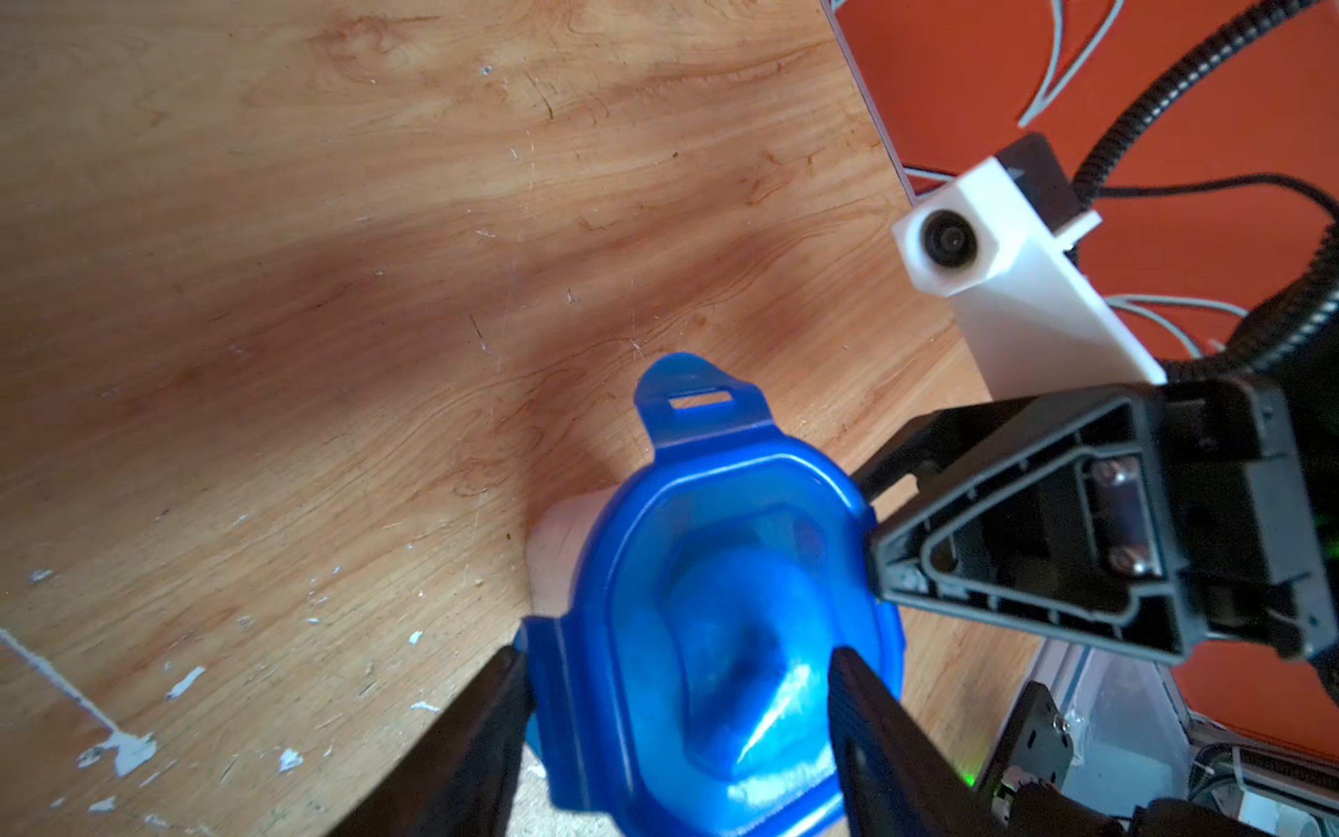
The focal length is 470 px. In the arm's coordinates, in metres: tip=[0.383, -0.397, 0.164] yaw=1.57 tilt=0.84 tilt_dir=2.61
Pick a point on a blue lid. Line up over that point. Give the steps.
Blue lid: pixel (718, 588)
Going straight down, the gripper lands at: (664, 663)
Offset right in the picture ≈ 0.013 m
Offset up in the picture ≈ 0.014 m
Picture right, in the arm's axes = (cos(yaw), sin(yaw)) = (cos(1.57), sin(1.57)) = (0.001, 1.000)
Picture up, in the arm's axes = (-sin(yaw), cos(yaw)) = (-1.000, 0.001)
Move = offset right · picture right + offset up · picture up = 0.013 · (0.001, 1.000) + 0.014 · (-1.000, 0.001) = (-0.014, 0.013) m
Target = tip + move = (0.383, -0.397) + (-0.014, 0.013) = (0.369, -0.384) m
Length of the move = √((-0.014)² + 0.013²) = 0.019 m
Already lined up (within 0.02 m)? 0.019 < 0.02, so yes
